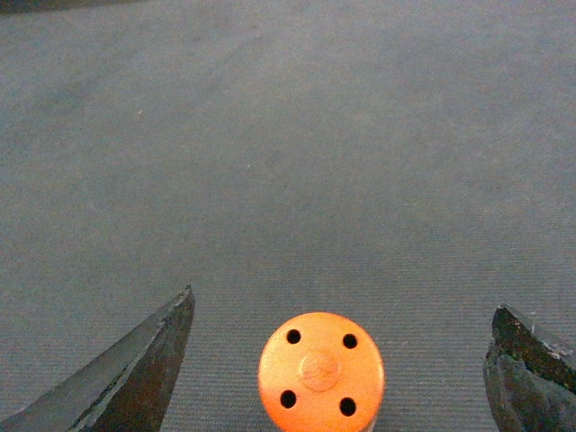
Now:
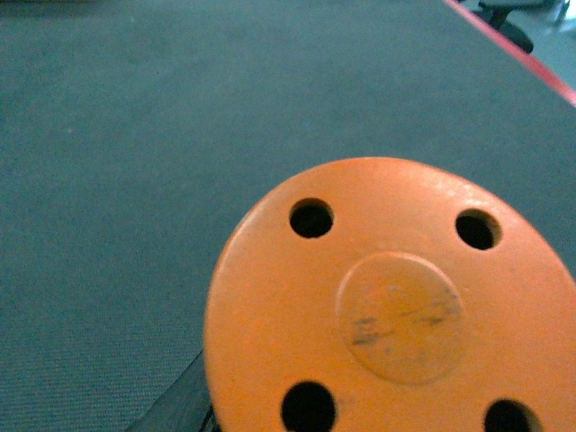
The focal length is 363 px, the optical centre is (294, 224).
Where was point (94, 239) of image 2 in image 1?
[164, 219]
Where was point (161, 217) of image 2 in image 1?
[227, 197]
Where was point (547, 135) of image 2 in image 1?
out of view
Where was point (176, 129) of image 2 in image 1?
[241, 107]
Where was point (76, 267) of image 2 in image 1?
[149, 246]
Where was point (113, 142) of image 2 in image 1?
[180, 122]
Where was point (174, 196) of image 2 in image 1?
[239, 176]
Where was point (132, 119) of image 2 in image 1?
[198, 98]
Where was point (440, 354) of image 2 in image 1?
moved
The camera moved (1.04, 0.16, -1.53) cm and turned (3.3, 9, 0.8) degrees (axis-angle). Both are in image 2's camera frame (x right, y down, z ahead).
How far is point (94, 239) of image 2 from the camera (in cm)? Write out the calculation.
In image 1: (164, 219)
Lens distortion: small
Without the rotation = (164, 219) rotated by (-3.3, -9, -0.8) degrees = (95, 243)
Shift in y = 243 - 239 = 4 px, too small to triangulate
Estimated depth ≈ 30.1 cm
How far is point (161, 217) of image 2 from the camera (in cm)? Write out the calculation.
In image 1: (227, 197)
Lens distortion: small
Without the rotation = (227, 197) rotated by (-3.3, -9, -0.8) degrees = (166, 219)
Shift in x = 166 - 161 = 5 px, too small to triangulate
Estimated depth ≈ 32.0 cm
